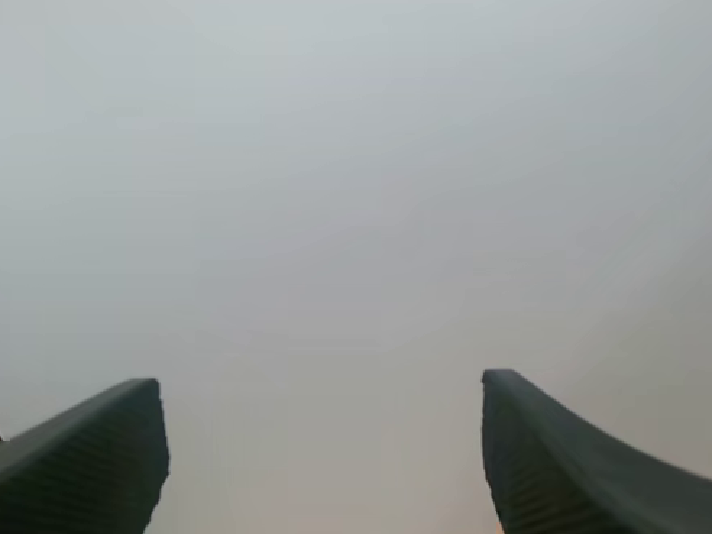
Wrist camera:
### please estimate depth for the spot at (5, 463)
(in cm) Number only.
7.9

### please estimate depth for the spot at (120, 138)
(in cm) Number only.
49.3

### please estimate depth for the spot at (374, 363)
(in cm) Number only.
51.0

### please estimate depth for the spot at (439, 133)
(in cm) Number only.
45.9

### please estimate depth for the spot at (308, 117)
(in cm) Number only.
46.9

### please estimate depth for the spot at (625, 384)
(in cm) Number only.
48.0

